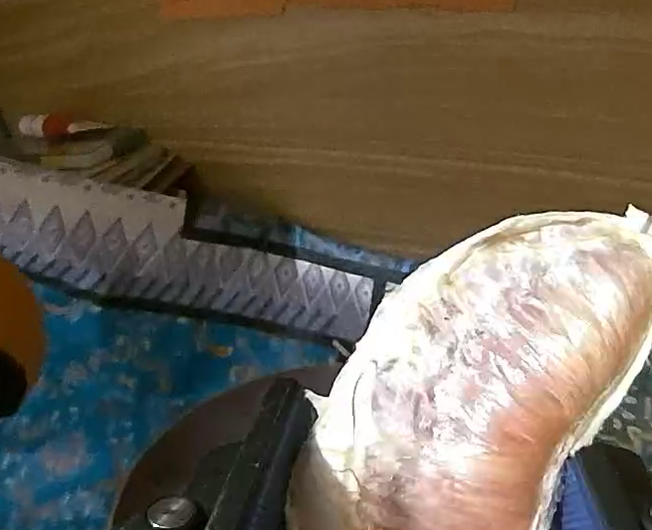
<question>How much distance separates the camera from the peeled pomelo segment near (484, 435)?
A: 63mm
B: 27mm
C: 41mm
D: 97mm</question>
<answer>D</answer>
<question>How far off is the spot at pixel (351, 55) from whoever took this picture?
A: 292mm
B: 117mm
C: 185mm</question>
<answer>A</answer>
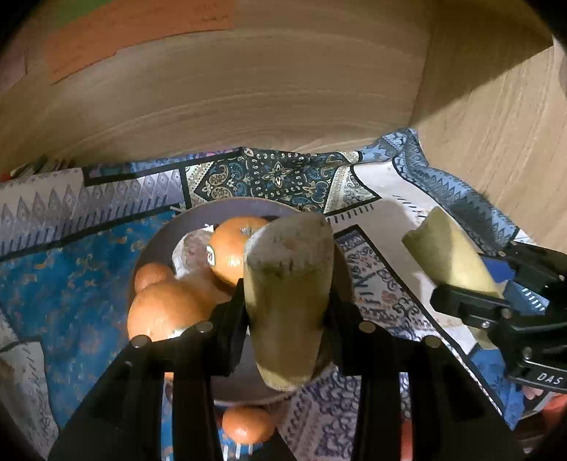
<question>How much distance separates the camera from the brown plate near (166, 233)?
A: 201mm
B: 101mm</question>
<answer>A</answer>
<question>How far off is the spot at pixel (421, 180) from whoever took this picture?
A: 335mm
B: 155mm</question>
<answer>A</answer>
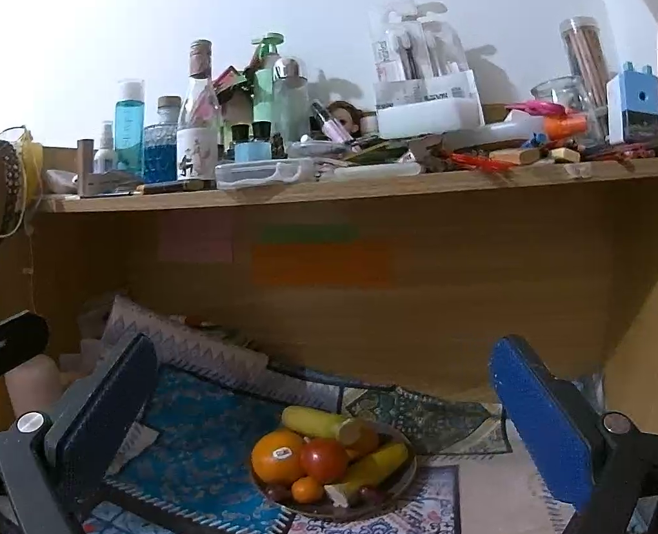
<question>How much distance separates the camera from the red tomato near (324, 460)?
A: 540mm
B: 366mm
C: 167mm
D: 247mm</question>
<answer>B</answer>
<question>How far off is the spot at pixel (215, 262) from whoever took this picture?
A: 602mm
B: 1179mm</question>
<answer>A</answer>
